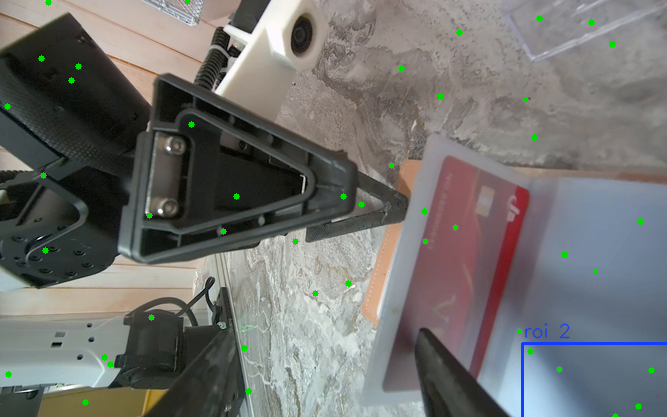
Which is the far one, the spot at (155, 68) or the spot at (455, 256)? The spot at (155, 68).
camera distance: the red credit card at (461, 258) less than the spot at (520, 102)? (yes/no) Yes.
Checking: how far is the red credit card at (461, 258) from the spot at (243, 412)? Around 0.374 meters.
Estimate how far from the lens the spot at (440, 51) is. Around 0.169 meters.
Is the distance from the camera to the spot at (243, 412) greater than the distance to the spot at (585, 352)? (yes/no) Yes.
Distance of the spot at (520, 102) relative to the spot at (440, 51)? Around 0.068 meters.
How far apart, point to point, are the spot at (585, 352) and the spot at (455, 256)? Around 0.055 meters.
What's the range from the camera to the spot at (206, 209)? Around 0.095 meters.
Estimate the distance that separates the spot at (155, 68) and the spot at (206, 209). Around 0.520 meters.
